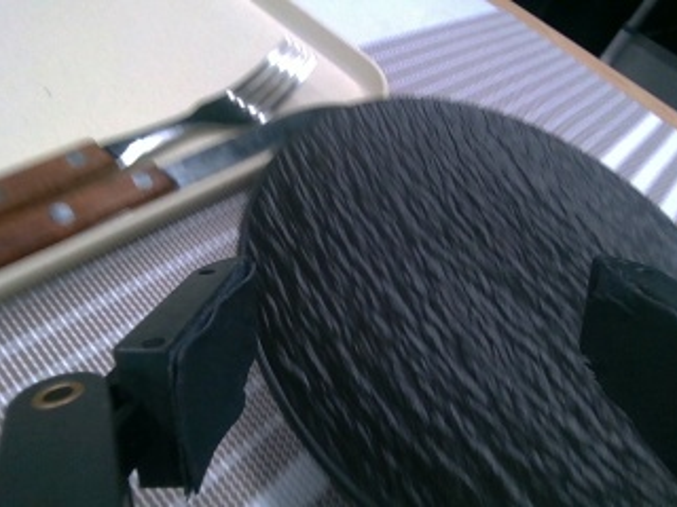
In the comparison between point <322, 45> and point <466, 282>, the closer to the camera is point <466, 282>.
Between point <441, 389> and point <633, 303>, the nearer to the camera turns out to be point <633, 303>.
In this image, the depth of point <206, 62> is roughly 231 mm.
